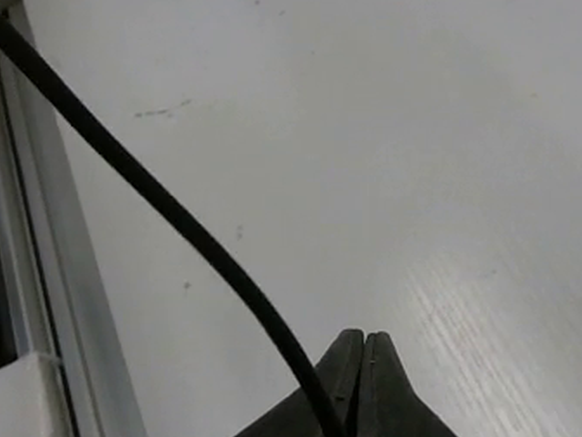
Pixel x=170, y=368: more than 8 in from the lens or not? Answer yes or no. yes
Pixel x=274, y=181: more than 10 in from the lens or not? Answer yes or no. yes
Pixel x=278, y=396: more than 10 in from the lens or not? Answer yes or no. yes
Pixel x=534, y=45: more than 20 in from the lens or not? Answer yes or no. no
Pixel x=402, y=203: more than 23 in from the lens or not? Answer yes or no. no
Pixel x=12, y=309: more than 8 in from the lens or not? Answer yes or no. yes
